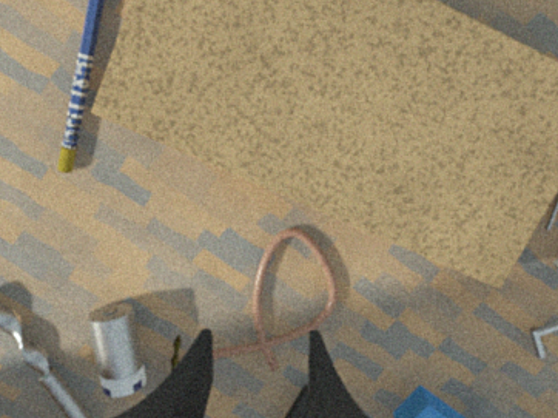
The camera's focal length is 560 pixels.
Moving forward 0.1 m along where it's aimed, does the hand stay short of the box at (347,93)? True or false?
true
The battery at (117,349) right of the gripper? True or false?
false
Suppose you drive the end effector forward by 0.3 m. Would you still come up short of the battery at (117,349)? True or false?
false
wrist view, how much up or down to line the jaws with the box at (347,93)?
Approximately 0.059 m up.
